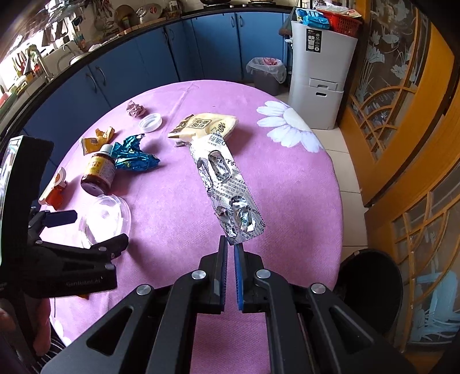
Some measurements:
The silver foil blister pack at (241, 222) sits 10 centimeters from the camera.
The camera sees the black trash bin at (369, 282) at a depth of 28 centimeters.
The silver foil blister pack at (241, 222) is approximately 2 centimeters in width.
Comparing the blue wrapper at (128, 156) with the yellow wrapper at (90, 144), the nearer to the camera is the blue wrapper.
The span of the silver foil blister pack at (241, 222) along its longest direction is 7 centimeters.
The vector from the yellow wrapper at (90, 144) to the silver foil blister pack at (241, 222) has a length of 30 centimeters.
